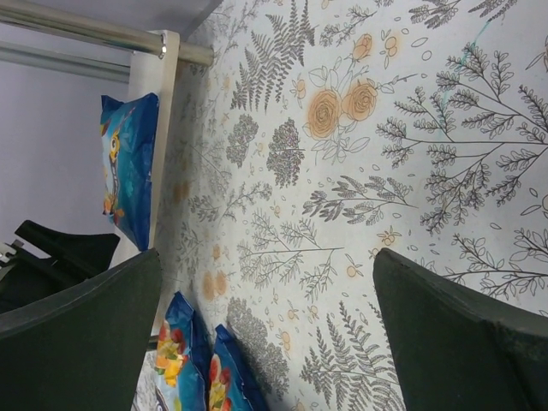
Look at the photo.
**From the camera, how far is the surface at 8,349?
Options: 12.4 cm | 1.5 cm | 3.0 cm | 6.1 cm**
6.1 cm

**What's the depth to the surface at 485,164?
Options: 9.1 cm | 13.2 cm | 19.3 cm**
19.3 cm

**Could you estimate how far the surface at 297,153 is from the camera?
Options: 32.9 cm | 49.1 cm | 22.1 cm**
32.9 cm

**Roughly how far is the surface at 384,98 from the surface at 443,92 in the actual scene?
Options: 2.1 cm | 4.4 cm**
4.4 cm

